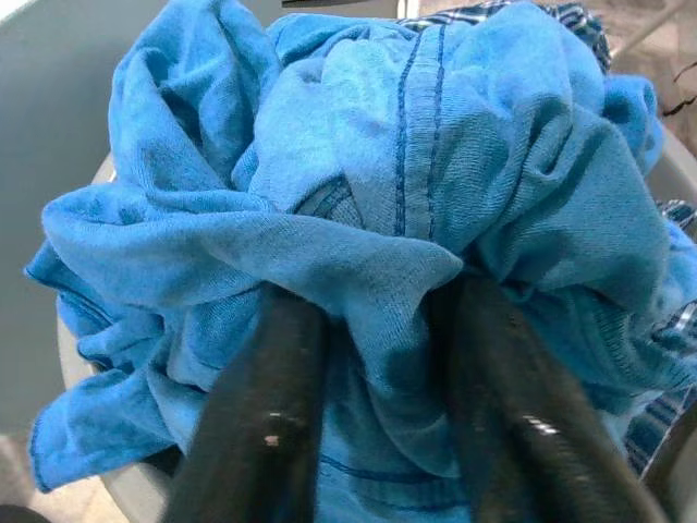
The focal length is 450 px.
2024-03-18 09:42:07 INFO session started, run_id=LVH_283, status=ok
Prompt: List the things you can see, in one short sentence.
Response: There is a crumpled blue cloth, some checked fabric, a light-coloured container and two dark gripper fingers.

Prompt: From this vantage point, how far off is the point at 415,219 in m? Round it.
Response: 0.09 metres

Prompt: What's the camera's distance to the spot at 578,324 in m? Round it.
Response: 0.10 metres

Prompt: what is distance between the spot at 461,248 and the spot at 578,324
In m, please. Round it.
Response: 0.03 metres

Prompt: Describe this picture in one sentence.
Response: Two dark gripper fingers reach toward a crumpled blue garment with dark stitching, which is heaped on top of a light-coloured round container with some checked fabric.

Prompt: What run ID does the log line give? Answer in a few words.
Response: LVH_283

Prompt: how far between the point at 415,219 and the spot at 447,78
In m, please. Round it.
Response: 0.03 metres

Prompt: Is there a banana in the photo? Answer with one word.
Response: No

